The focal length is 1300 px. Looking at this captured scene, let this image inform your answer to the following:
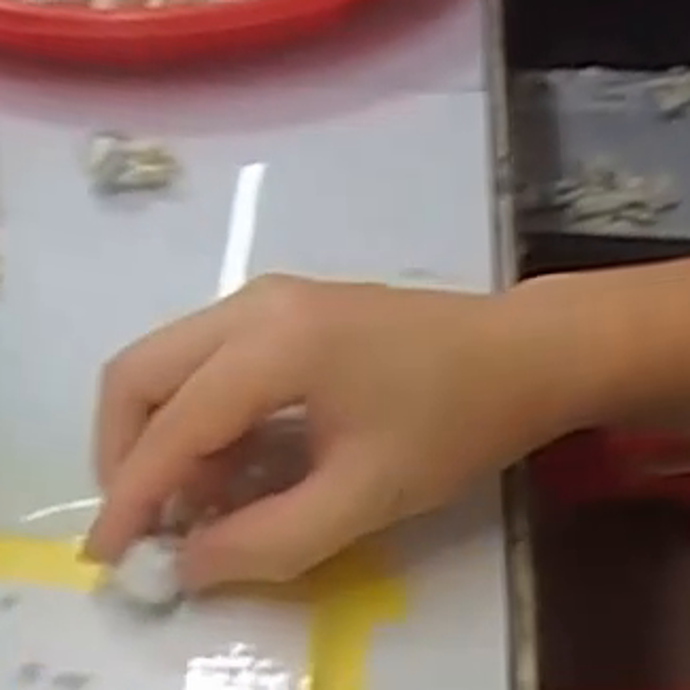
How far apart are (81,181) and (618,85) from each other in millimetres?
585

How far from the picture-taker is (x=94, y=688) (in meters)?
0.31

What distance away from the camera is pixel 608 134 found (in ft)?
3.10

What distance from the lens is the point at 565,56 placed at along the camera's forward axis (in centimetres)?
93.1

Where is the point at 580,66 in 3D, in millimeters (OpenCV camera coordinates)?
(169, -200, 939)

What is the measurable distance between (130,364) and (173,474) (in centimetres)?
3.3

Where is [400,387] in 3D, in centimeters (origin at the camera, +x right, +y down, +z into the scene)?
(1.3, 1.0, 31.6)

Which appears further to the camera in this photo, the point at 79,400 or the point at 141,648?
the point at 79,400

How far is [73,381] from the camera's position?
0.49 metres

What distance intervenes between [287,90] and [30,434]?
0.18 metres

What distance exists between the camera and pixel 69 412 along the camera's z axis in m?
0.50

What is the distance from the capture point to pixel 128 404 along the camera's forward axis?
0.33 metres

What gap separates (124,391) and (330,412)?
0.06 metres

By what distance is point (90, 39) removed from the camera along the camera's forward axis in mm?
493

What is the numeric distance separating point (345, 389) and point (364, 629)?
6.4 cm

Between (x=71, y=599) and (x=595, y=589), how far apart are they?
2.284 ft

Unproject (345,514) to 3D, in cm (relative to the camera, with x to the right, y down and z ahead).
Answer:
(0.0, 4.2, 32.3)

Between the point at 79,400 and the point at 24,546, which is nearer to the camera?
the point at 24,546

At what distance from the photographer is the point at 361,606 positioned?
0.34 metres

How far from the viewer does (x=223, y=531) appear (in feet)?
1.06
